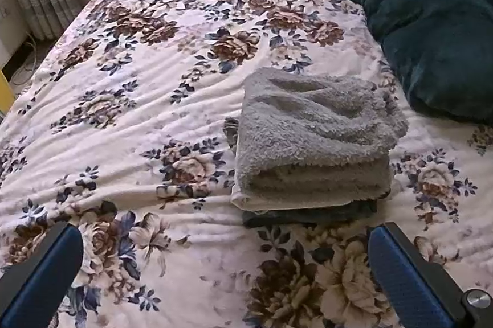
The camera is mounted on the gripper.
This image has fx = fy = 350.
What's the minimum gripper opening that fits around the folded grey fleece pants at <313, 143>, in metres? Close to 0.265 metres.
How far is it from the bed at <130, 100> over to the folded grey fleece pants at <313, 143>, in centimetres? The distance is about 64.3 centimetres.
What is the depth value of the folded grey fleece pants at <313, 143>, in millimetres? It's 547 millimetres away.
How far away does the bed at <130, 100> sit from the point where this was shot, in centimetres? Estimated at 102.5 centimetres.
